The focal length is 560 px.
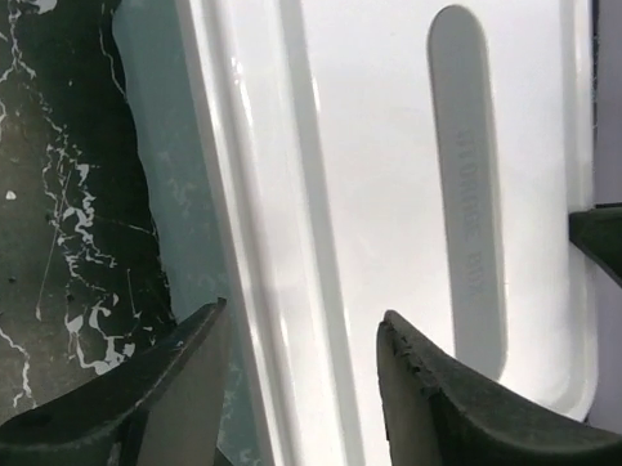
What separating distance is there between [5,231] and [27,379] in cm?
7.7

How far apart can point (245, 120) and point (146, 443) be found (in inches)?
4.40

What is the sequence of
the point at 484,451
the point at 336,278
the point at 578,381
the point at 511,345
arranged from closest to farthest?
the point at 484,451 < the point at 336,278 < the point at 511,345 < the point at 578,381

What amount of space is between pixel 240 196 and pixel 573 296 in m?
0.206

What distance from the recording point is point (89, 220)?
293 millimetres

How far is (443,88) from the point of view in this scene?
8.62 inches

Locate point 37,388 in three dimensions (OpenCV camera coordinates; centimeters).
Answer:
(-14.2, 8.1, 28.5)

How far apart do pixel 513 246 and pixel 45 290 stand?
23.2 cm

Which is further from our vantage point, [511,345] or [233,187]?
[511,345]

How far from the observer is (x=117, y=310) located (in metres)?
0.306

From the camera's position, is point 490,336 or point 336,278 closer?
point 336,278

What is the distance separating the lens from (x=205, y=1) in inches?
6.34

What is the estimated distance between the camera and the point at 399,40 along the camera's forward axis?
0.665 ft

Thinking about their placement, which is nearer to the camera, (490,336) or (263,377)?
(263,377)

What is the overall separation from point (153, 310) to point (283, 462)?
151 millimetres

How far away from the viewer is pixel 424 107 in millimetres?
213

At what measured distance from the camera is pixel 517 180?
254 millimetres

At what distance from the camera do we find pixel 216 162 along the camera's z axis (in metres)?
0.169

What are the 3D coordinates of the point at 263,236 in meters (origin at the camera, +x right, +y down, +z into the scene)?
(-0.015, 0.001, 0.175)

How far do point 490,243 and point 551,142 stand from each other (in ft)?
0.210

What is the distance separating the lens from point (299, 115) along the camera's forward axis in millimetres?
179

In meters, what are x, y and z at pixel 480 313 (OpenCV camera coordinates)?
(0.076, 0.036, 0.248)

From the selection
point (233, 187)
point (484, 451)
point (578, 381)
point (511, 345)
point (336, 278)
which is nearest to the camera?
point (484, 451)
